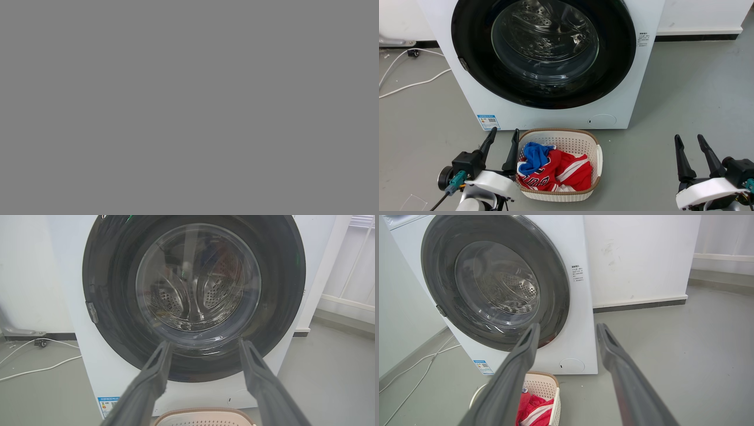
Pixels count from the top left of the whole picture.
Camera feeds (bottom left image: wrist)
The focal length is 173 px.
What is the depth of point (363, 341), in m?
1.364
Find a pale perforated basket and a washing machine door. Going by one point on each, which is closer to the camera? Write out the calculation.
Pale perforated basket: at (203, 419), depth ≈ 54.3 cm
Washing machine door: at (108, 294), depth ≈ 36.1 cm
Compare the depths: 36.1 < 54.3
Closer to the camera: washing machine door
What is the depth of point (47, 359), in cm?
87.1
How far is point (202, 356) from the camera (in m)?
0.488
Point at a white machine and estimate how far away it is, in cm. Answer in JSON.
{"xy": [90, 365], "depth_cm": 46.6}
